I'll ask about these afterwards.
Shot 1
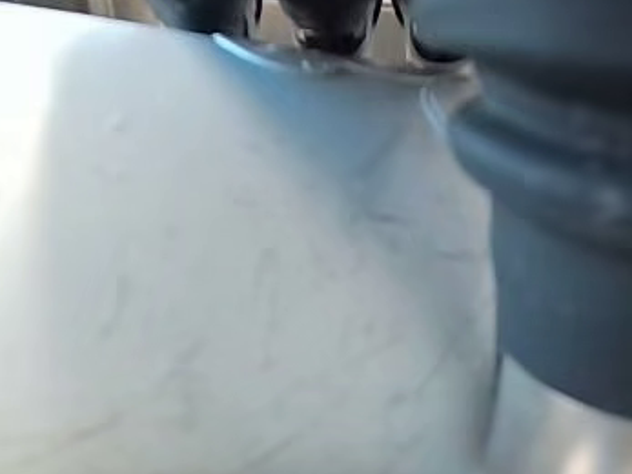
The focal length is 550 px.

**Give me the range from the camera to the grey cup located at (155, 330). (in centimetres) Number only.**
6.8

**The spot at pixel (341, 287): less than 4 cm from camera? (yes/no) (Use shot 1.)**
no

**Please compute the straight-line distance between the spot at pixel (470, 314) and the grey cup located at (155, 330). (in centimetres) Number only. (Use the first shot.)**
3.9

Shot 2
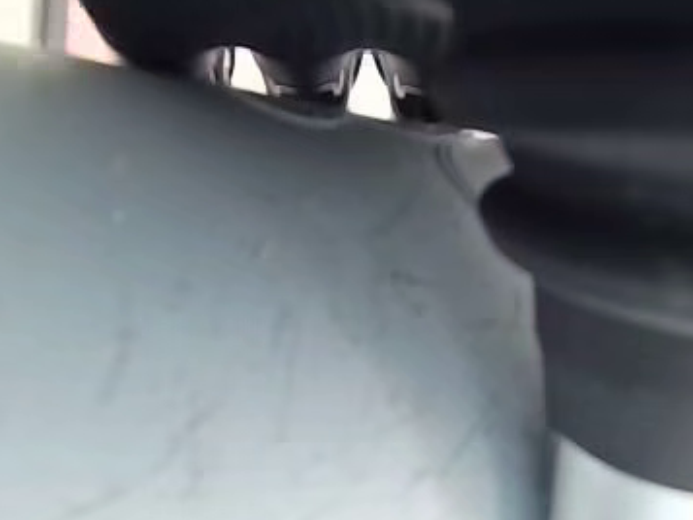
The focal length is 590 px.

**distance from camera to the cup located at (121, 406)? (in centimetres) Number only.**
6.6

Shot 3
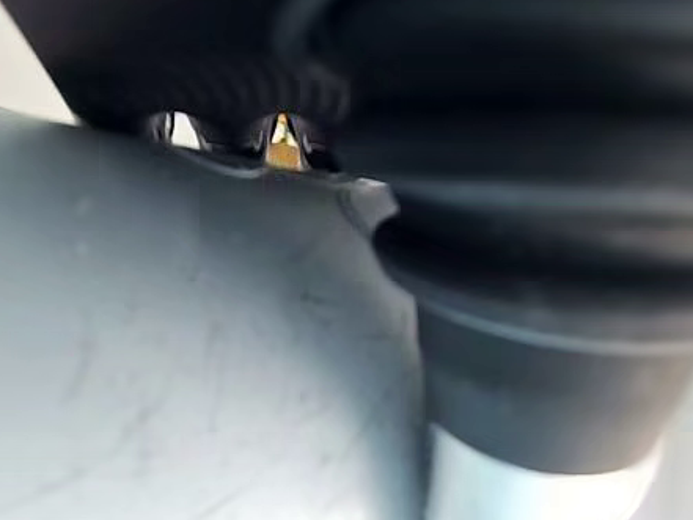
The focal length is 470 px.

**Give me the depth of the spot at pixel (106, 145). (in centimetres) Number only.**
7.5

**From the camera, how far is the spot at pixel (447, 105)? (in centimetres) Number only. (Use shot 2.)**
6.5

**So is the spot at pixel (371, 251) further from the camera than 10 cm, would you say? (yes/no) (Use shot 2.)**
no

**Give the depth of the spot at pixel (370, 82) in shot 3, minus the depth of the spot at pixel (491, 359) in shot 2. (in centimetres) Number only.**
-2.1

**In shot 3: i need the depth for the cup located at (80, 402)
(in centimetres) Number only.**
6.1

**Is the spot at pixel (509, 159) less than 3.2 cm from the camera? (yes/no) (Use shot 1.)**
no

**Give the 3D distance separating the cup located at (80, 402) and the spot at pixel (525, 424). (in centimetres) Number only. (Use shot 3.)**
6.1

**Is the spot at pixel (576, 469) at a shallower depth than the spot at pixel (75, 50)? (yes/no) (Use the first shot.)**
yes

